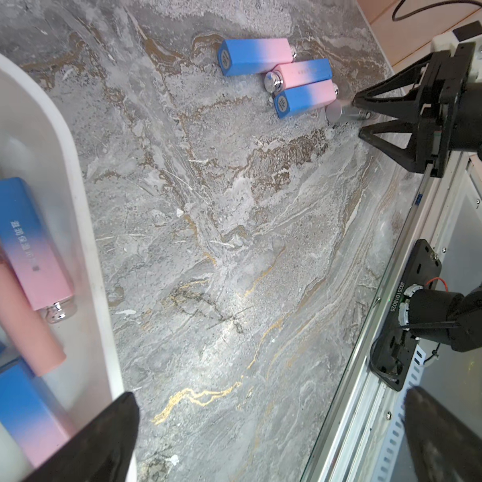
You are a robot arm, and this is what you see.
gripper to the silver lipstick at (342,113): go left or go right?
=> right
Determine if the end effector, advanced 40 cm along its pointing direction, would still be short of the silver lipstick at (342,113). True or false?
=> False
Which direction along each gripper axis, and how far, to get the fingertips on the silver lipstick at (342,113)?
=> 8.0 cm to the right, 7.6 cm up, 27.4 cm forward
